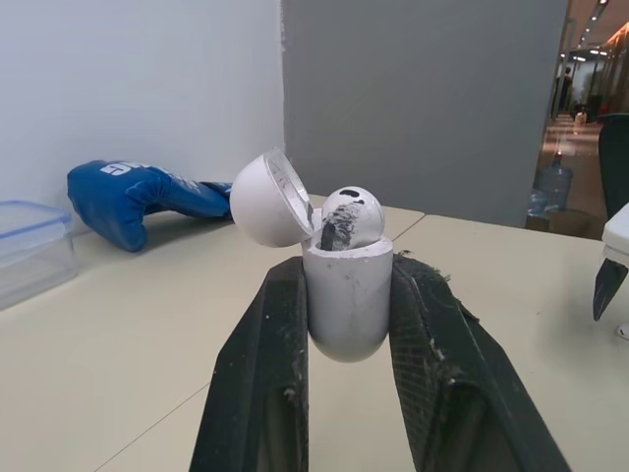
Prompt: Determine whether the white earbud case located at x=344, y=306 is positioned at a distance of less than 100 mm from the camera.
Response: Yes.

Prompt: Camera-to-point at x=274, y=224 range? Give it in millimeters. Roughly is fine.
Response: 81 mm.

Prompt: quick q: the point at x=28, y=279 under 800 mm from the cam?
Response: Yes.

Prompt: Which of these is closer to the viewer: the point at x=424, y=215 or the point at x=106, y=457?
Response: The point at x=106, y=457.

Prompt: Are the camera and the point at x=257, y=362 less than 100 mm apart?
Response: Yes.

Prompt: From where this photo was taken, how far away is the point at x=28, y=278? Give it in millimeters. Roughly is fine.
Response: 395 mm.

